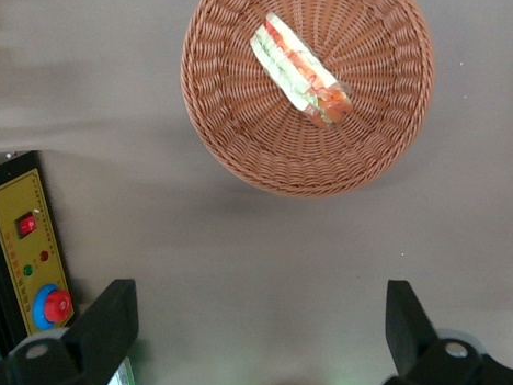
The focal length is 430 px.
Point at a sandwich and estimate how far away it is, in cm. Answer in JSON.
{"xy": [300, 85], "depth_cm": 42.9}
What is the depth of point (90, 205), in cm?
60.2
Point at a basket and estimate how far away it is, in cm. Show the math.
Position in the image: (230, 138)
Endpoints: (181, 69), (433, 69)
Apparent size = 433 - 181 = 252 px
Real size ≈ 29.1 cm
Depth = focal length * real size / apparent size = 430 * 29.1 / 252 = 49.7 cm
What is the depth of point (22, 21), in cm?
53.7
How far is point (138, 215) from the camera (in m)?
0.605
